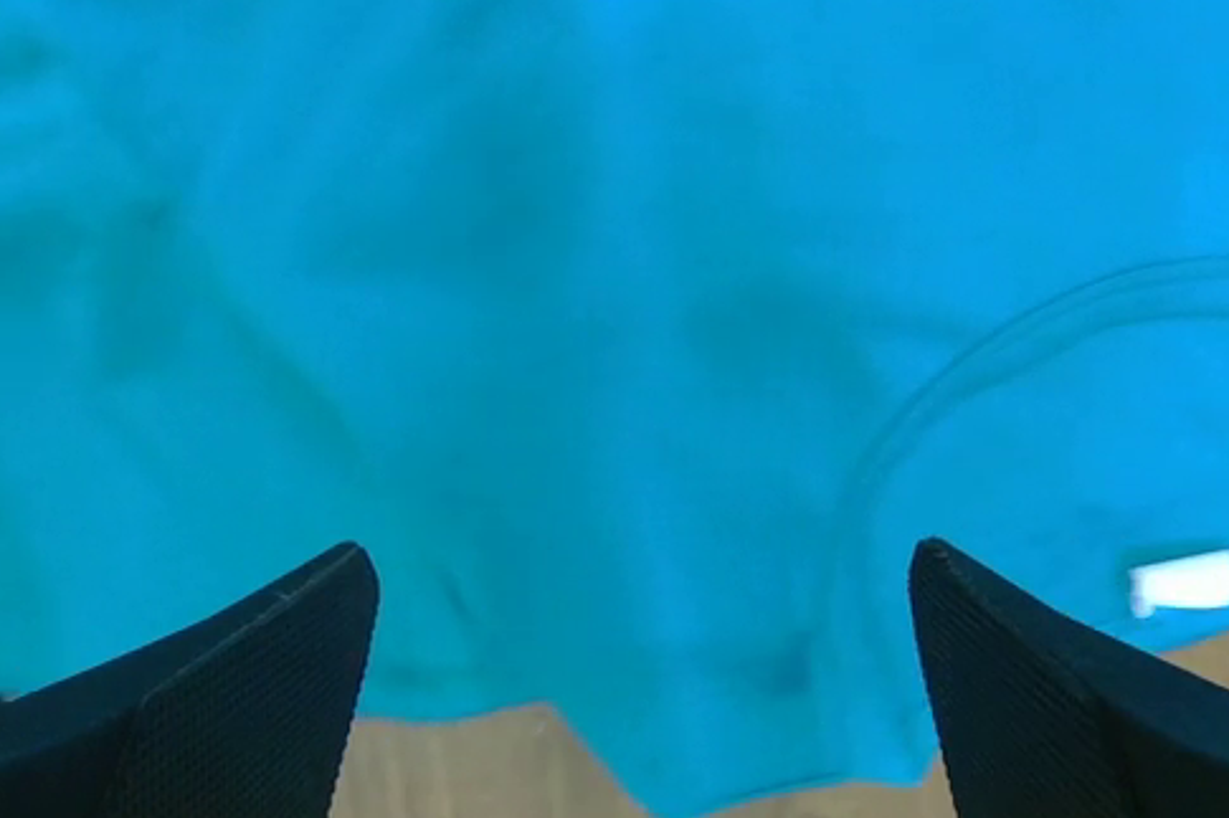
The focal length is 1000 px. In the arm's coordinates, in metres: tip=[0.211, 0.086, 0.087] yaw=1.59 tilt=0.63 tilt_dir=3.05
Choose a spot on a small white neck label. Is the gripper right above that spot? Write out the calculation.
Small white neck label: pixel (1189, 583)
Going straight down, the gripper lands at: (620, 441)
Gap right in the picture ≈ 0.134 m
Gap up in the picture ≈ -0.038 m
Picture right, in the arm's axes = (cos(yaw), sin(yaw)) = (cos(1.59), sin(1.59)) = (-0.019, 1.000)
Picture up, in the arm's axes = (-sin(yaw), cos(yaw)) = (-1.000, -0.019)
Move = gap right × picture right + gap up × picture up = 0.134 × (-0.019, 1.000) + (-0.038) × (-1.000, -0.019) = (0.035, 0.135) m
Goal = tip + move = (0.211, 0.086) + (0.035, 0.135) = (0.246, 0.221) m
Length of the move = √(0.035² + 0.135²) = 0.139 m
Lined up (within 0.02 m)? 0.139 ≥ 0.02, so no
